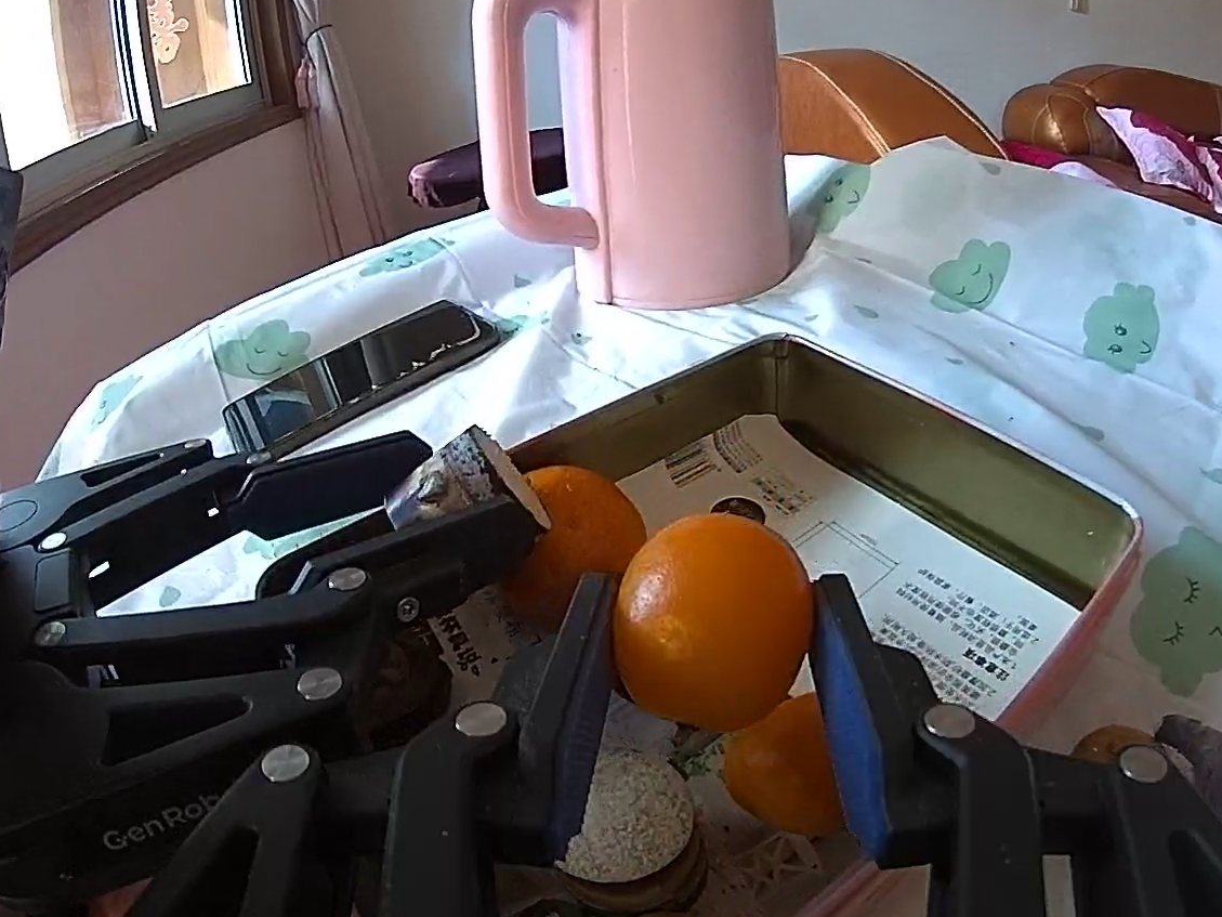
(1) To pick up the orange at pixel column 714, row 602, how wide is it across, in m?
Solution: about 0.034 meters
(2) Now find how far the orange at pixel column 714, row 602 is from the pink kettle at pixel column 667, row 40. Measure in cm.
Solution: about 29.9 centimeters
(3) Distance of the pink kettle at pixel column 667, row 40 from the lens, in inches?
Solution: about 11.8 inches
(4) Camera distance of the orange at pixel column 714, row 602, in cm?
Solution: about 10.4 centimeters
